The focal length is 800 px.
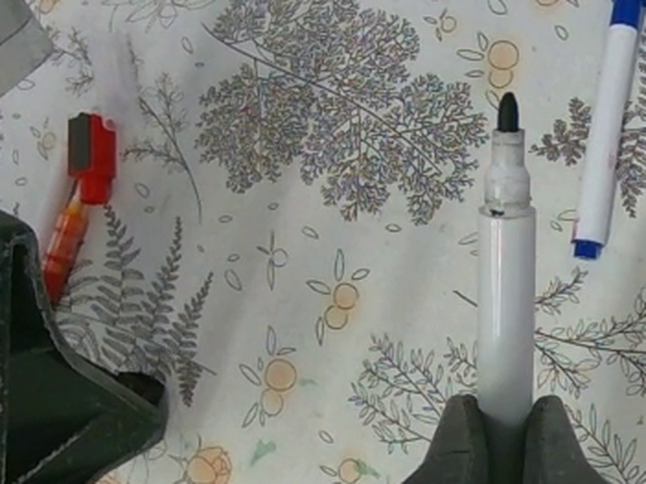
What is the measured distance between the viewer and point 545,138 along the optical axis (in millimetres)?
247

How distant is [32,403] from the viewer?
0.803ft

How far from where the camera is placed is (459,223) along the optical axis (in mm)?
258

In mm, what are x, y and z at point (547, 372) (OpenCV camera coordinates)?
(67, 39, 232)

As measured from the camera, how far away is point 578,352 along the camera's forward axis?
0.746ft

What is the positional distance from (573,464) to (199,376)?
0.22 metres

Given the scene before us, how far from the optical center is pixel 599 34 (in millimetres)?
245

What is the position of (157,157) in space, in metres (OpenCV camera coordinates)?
(-0.061, -0.032, 0.336)

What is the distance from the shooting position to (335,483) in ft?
0.87

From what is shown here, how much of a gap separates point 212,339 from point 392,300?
7.4 cm

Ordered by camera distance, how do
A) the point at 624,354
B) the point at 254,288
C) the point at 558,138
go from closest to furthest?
the point at 624,354, the point at 558,138, the point at 254,288

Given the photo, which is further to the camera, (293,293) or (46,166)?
(46,166)

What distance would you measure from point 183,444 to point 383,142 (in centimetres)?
13.1

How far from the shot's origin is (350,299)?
27.5cm

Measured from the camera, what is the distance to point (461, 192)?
26.0cm

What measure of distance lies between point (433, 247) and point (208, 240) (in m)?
0.09

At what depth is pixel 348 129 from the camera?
28.9 cm

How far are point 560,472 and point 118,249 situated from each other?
0.27 meters

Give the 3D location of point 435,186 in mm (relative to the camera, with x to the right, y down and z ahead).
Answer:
(37, -18, 265)

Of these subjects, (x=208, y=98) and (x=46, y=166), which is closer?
(x=208, y=98)

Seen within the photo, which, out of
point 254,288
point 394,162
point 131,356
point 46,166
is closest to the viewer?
point 394,162

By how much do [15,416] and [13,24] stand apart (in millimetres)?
106
